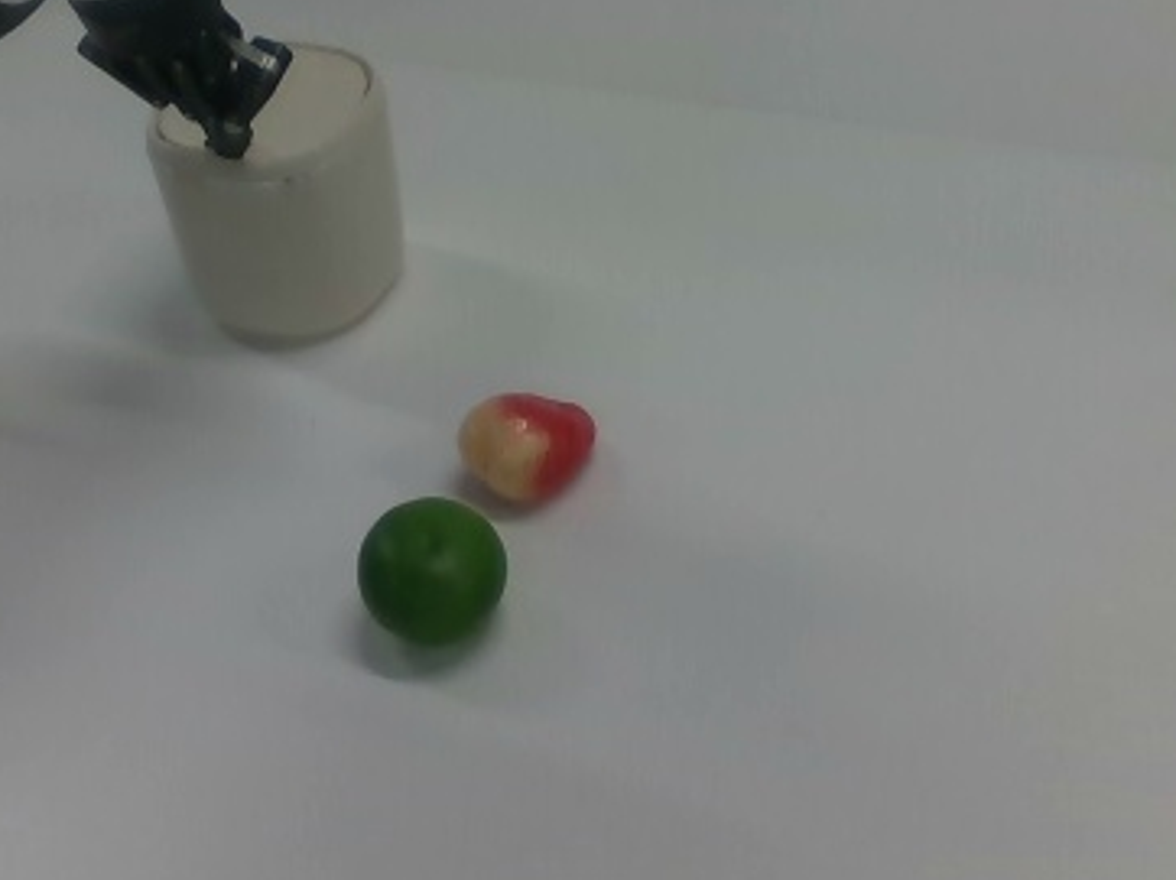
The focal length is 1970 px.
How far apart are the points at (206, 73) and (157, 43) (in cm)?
5.2
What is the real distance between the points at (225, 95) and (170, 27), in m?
0.098
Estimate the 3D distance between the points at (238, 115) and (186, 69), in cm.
4.8
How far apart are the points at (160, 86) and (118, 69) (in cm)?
3.2
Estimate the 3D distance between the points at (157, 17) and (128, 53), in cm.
3.0
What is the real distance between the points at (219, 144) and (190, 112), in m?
0.032
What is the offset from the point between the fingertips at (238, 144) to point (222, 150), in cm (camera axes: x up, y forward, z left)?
-0.4, -1.2, 0.8
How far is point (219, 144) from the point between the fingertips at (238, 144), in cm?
1.9
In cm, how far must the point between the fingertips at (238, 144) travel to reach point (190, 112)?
4.9
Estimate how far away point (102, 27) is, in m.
0.985
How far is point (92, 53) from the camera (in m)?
1.072
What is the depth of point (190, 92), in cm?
105.2
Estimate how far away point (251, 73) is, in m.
1.032
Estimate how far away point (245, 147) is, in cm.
110.5
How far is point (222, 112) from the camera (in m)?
1.074
